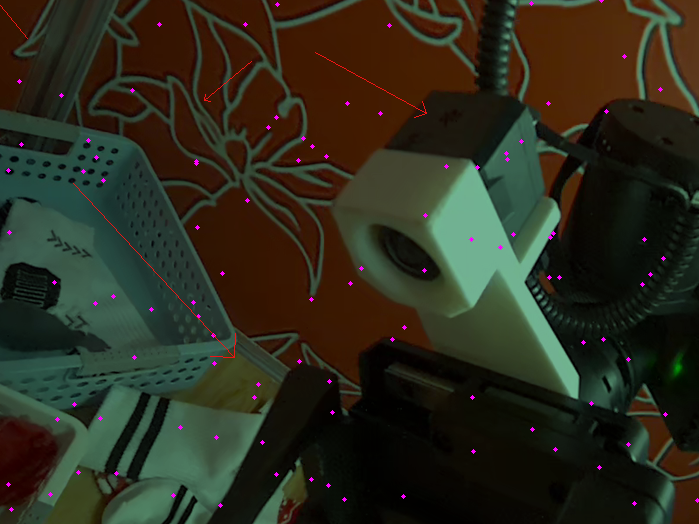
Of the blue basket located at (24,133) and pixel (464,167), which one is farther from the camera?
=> The blue basket located at (24,133), it's more distant.
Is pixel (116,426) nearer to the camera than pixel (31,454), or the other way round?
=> Pixel (31,454), it seems.
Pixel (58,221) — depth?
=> Depth: 26.6 inches.
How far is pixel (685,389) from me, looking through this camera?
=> The depth is 8.8 inches.
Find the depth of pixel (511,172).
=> It's 5.8 inches away.
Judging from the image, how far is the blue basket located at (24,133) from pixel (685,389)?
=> Around 27.0 inches.
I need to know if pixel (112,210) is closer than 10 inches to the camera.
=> no
